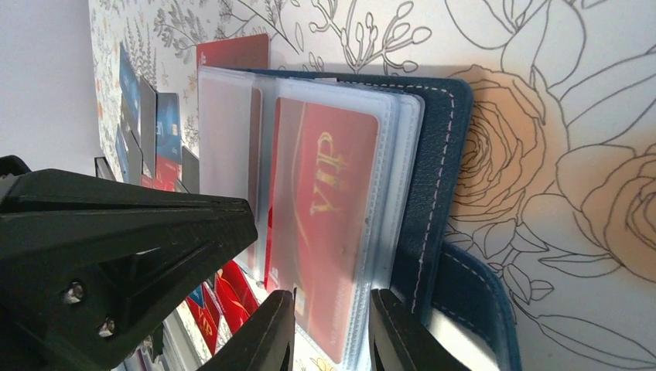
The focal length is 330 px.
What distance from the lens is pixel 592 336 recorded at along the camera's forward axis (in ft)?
0.23

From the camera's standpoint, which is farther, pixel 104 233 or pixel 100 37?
pixel 100 37

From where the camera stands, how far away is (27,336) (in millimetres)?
103

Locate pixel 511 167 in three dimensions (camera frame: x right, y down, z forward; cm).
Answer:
(4.2, -0.5, 7.7)

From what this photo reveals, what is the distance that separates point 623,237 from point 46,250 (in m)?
0.14

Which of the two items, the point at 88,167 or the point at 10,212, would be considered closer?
the point at 10,212

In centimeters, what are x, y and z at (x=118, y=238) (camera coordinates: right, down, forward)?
(-6.9, 1.6, 10.7)

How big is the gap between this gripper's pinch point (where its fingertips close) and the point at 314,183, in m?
0.04

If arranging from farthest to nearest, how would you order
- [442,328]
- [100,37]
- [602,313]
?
1. [100,37]
2. [442,328]
3. [602,313]

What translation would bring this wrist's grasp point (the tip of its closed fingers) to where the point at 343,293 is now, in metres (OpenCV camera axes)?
(0.003, 0.001, 0.014)

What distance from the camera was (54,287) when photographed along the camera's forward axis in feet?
0.33

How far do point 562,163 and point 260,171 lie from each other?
0.353 ft

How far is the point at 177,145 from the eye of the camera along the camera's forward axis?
0.26m

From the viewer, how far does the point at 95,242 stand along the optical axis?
0.339 ft

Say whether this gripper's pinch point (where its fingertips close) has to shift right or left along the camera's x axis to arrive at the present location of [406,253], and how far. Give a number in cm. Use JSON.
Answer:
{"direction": "right", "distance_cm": 2.1}

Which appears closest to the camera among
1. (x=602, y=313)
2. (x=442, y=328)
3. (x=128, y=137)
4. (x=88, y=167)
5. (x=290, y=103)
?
(x=602, y=313)

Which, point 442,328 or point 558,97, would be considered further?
point 442,328

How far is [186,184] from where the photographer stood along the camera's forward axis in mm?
250

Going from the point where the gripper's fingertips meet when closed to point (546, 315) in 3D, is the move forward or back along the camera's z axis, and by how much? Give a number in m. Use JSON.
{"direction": "back", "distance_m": 0.020}

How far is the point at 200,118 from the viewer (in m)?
0.17

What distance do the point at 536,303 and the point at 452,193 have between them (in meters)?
0.03

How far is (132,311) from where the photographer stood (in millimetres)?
131

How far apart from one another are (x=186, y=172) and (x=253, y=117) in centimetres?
13.5

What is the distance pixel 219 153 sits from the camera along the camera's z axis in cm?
16.5

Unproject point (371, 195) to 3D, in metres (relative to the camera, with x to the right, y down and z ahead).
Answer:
(0.012, 0.002, 0.096)

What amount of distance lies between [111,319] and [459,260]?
12.4 centimetres

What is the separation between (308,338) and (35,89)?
2.062 feet
